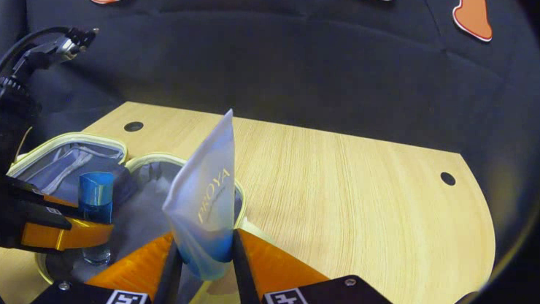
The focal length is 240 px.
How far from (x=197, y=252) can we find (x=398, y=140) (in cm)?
61.3

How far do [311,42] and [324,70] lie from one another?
0.072 meters

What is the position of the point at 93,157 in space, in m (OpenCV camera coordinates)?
(-0.331, 0.020, 0.358)

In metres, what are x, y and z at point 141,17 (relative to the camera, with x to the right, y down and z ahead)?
(-0.282, -0.362, 0.406)

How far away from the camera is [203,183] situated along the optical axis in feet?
0.337

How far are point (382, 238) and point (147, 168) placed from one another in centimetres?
43.1

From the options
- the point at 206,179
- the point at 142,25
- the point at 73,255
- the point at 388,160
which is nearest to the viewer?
the point at 206,179

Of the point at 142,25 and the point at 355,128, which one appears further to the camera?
the point at 355,128

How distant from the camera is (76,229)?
143 millimetres

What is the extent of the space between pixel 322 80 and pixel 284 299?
48.7 cm

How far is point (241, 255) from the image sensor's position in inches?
4.65

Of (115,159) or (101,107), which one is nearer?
(115,159)

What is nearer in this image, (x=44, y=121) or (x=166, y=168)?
(x=166, y=168)

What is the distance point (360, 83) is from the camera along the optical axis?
1.552 ft

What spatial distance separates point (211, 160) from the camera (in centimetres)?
10.7

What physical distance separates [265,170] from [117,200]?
28.1 centimetres

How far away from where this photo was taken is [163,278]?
8.6 centimetres

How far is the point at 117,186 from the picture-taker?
0.968 ft

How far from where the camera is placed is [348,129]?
58.2 centimetres

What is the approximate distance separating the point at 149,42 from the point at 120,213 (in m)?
0.451

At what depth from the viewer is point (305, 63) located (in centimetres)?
46.3

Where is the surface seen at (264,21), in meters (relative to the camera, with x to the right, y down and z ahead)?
(0.006, -0.288, 0.402)

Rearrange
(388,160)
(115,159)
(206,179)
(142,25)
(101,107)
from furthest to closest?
(101,107), (388,160), (142,25), (115,159), (206,179)
